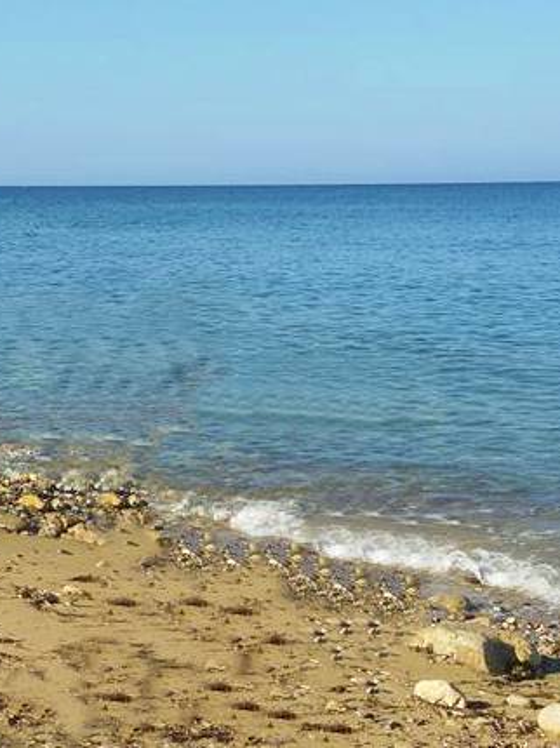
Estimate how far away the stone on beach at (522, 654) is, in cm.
768.2
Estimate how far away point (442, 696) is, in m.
6.87
